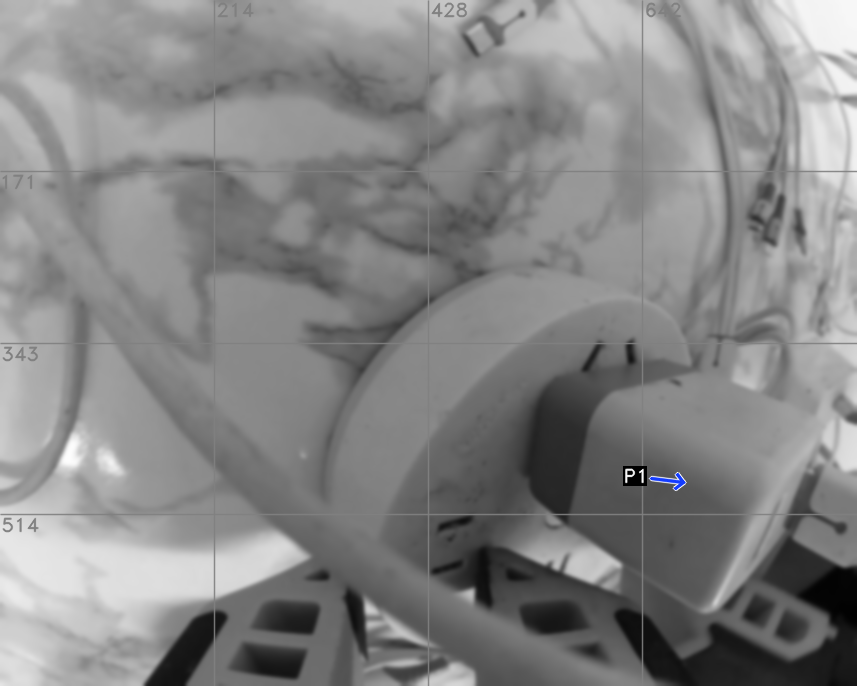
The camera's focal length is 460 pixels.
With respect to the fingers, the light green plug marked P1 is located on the right.
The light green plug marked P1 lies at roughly 56 mm from the camera.
